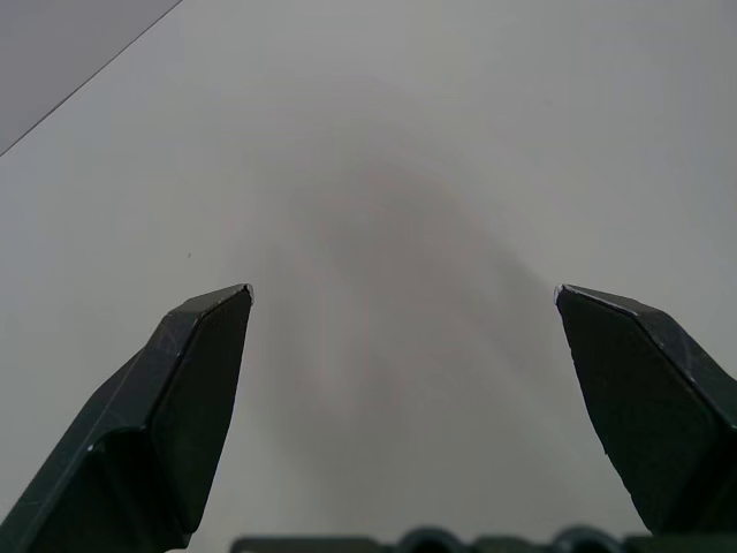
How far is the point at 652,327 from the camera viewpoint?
2.85 inches

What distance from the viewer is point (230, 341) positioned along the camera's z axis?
8.7cm

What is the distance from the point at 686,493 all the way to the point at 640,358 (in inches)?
0.78

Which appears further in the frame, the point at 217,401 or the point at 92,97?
the point at 92,97

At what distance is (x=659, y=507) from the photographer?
0.069m

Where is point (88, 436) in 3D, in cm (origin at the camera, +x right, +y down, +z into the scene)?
(-3.5, 2.0, 5.8)

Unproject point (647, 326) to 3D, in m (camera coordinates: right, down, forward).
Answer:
(0.045, 0.008, 0.073)

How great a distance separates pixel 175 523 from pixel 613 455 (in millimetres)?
74

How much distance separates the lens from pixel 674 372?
0.215ft

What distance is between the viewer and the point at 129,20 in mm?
236

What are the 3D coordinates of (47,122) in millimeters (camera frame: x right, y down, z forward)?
(-168, -82, 240)

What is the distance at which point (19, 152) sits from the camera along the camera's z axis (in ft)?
0.786

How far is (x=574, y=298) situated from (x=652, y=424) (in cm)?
3.0

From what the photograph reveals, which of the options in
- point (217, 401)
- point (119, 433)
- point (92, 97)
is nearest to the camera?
point (119, 433)

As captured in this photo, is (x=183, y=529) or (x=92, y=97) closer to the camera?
(x=183, y=529)

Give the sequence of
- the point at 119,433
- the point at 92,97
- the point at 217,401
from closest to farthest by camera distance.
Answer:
the point at 119,433 → the point at 217,401 → the point at 92,97

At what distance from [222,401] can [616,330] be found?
70mm

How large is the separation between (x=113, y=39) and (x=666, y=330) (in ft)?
0.916

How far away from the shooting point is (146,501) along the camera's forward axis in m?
0.063

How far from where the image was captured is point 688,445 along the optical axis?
6.3 cm

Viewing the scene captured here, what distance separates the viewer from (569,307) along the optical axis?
0.096 meters

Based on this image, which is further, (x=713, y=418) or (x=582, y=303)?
(x=582, y=303)
